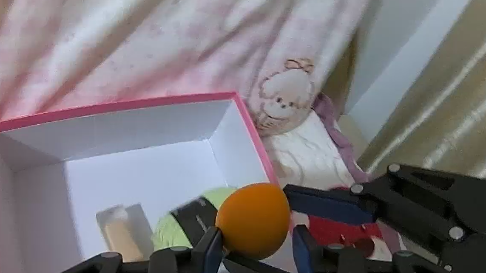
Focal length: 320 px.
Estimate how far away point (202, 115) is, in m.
0.377
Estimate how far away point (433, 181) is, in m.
0.156
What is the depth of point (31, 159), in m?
0.299
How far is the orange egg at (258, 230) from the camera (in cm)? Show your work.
Physical span ~ 3.7 cm
Opposite edges: (241, 188), (269, 255)
Apparent span = sqrt((269 - 241)**2 + (255 - 188)**2) = 73 px
Distance = focal length * physical span / apparent span = 320 * 3.7 / 73 = 16.2 cm
